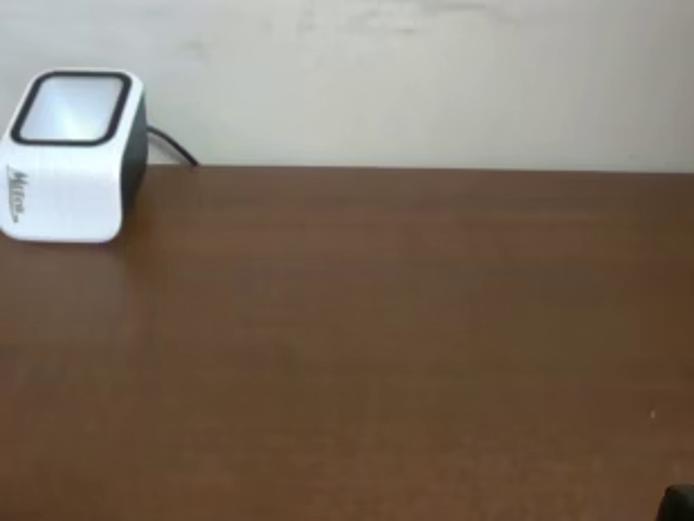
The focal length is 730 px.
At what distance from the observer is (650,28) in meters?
0.590

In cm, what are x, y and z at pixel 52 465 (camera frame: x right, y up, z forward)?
(-13.3, -9.3, 32.1)

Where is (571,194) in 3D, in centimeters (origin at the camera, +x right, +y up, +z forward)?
(17.9, 5.3, 59.7)

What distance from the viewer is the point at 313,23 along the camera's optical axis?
57.5 centimetres

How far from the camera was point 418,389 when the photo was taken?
1.243 ft

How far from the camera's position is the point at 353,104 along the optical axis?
610 mm

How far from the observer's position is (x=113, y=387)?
0.369 m

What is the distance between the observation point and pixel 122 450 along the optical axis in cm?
33.1

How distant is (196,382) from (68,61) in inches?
13.42

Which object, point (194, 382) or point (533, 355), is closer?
point (194, 382)

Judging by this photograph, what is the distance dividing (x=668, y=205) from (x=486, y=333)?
25.1 cm

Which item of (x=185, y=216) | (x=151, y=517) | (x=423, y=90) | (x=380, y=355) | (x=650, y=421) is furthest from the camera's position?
(x=423, y=90)

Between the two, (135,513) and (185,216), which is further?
(185,216)

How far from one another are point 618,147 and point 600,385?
0.314 meters

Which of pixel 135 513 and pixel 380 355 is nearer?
pixel 135 513

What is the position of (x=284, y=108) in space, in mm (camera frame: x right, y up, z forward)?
(-54, 127, 609)

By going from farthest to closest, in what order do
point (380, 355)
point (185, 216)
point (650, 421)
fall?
point (185, 216) > point (380, 355) > point (650, 421)

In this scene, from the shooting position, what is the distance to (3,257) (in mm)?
477

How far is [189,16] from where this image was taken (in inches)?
22.33

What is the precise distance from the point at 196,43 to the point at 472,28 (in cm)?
22.1

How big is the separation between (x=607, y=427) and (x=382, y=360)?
0.382 ft

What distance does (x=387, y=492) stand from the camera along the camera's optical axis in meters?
0.319

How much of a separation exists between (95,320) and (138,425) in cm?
9.8
